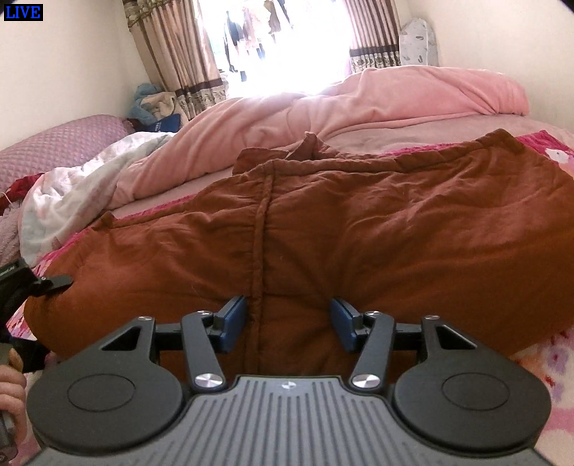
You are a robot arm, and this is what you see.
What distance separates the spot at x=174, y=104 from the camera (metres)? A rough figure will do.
1.97 meters
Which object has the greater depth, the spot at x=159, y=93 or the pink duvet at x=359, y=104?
The spot at x=159, y=93
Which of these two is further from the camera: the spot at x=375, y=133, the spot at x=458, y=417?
The spot at x=375, y=133
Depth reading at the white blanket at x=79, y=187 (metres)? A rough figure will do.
0.65 meters
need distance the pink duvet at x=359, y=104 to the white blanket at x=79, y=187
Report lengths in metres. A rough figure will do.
0.87 meters
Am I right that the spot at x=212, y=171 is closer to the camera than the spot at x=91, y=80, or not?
Yes
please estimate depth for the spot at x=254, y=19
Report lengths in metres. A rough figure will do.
2.15 meters
